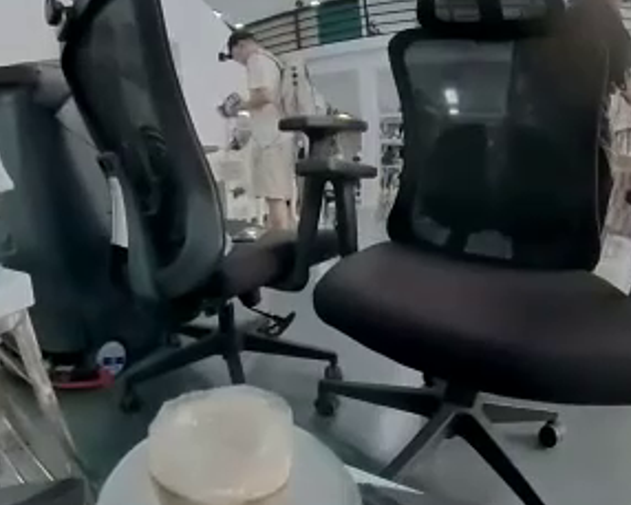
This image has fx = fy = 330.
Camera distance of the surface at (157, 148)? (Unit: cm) around 59.6 cm
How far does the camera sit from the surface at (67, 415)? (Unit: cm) around 73.0 cm
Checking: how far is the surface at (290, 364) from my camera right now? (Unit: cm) around 112.8 cm
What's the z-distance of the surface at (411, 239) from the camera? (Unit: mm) around 890 mm
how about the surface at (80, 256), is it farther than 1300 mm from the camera nope
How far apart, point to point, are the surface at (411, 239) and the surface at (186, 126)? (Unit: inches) around 23.5 in
